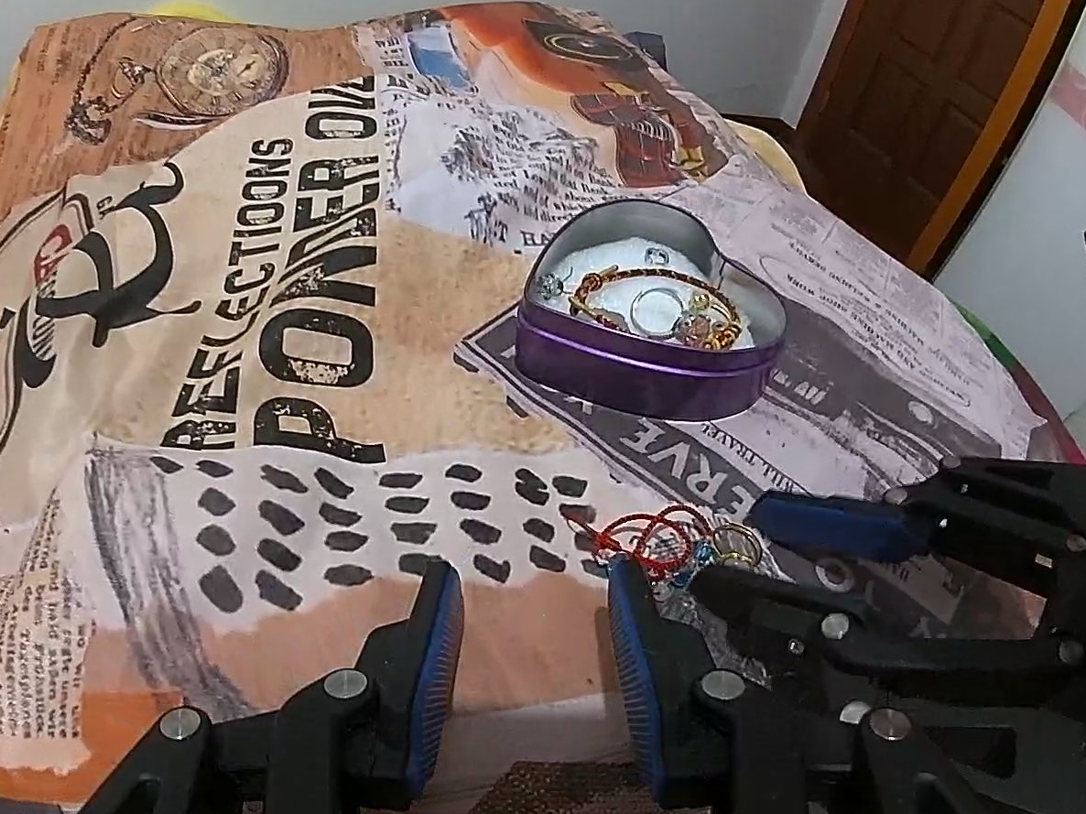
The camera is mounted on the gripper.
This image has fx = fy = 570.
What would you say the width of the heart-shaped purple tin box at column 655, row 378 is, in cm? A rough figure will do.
Approximately 9 centimeters
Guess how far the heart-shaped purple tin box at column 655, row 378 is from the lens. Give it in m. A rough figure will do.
Approximately 0.19 meters
